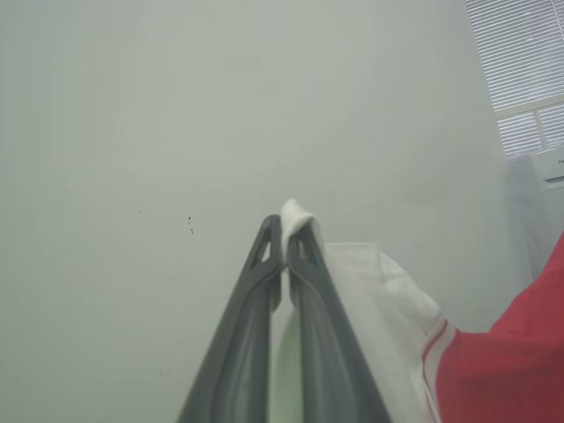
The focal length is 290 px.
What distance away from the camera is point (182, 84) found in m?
0.645

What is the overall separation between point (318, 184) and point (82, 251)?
0.504 metres

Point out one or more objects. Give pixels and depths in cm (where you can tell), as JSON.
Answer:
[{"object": "window blind", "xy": [544, 53]}, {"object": "pale wall", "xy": [98, 117], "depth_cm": 58.0}, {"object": "white sleeve", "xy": [298, 215]}]

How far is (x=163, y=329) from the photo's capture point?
55.0cm

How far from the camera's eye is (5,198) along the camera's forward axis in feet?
1.660

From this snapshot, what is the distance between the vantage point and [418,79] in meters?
0.823

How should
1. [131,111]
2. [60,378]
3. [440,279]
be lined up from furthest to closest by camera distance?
[440,279], [131,111], [60,378]

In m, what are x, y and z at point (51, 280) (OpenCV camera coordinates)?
(-0.397, 0.119, 0.508)

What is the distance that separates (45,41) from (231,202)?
502 mm

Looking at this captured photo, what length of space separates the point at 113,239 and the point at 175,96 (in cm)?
32.7

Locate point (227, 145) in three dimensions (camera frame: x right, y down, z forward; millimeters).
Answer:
(-122, -148, 653)

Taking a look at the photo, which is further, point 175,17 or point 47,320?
point 175,17

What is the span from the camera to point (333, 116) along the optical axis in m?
0.755

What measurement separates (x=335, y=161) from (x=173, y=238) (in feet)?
1.394

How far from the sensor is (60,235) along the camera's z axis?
20.65 inches

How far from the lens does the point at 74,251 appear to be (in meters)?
0.527

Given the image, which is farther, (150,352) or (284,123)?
(284,123)

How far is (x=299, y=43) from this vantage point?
760 millimetres
